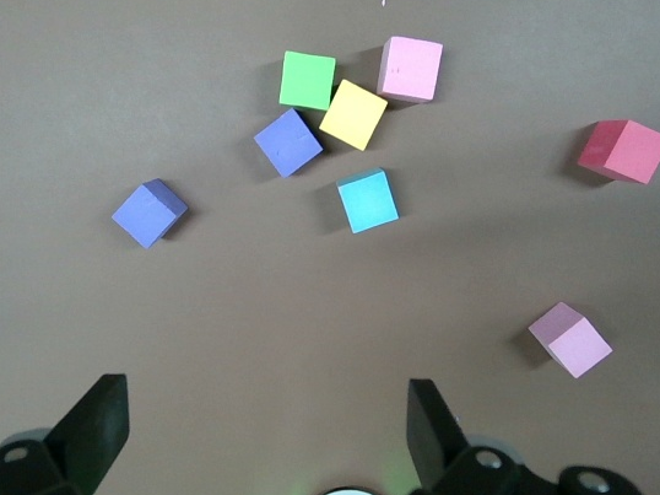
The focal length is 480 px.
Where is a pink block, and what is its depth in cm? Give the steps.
Location: (410, 60)
Edges: (403, 99), (414, 40)
Size in the image = sqrt((414 - 403)^2 + (99 - 40)^2) = 60 px
Real size ≈ 6.7 cm
Distance = focal length * real size / size in the image = 480 * 6.7 / 60 = 53.6 cm
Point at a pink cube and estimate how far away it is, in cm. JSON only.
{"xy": [626, 150], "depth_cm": 56.3}
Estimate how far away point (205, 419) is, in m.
0.710
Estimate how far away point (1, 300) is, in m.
0.678
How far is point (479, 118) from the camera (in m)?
0.618
